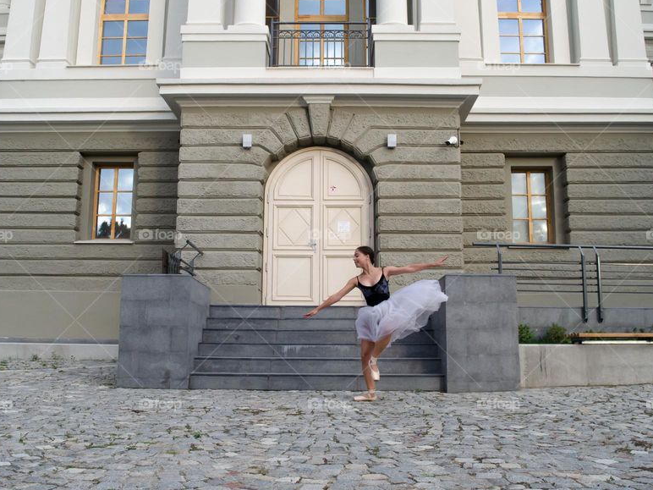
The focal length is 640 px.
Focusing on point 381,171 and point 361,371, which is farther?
point 381,171

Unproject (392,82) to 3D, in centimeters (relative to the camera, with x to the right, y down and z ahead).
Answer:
(137, -335, 1336)

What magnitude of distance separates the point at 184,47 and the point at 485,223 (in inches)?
306

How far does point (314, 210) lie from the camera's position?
13943mm

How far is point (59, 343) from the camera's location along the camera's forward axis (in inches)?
558

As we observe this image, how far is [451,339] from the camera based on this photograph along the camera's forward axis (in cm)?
928

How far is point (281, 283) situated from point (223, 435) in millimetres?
7874

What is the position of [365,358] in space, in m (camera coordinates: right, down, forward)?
(0.50, 1.44, 8.19)

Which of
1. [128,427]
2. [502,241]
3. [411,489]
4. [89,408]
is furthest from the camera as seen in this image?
[502,241]

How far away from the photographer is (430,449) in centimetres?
529

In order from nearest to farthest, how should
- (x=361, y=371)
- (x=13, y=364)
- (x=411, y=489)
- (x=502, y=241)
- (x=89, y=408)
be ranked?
(x=411, y=489) → (x=89, y=408) → (x=361, y=371) → (x=13, y=364) → (x=502, y=241)

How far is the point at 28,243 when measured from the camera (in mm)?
14865

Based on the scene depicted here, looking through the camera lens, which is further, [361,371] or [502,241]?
[502,241]

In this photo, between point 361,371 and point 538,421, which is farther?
point 361,371

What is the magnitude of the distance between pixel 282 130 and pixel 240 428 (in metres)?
8.56

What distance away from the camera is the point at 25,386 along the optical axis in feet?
29.9

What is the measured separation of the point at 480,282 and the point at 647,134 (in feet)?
27.7

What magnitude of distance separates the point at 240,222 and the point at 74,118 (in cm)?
530

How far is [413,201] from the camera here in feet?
43.6

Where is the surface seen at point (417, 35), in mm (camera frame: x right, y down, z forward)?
(1944, -4492, 13886)

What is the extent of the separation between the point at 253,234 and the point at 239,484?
29.9ft

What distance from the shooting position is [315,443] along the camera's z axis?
5.51m

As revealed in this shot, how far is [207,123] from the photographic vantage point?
1362 centimetres
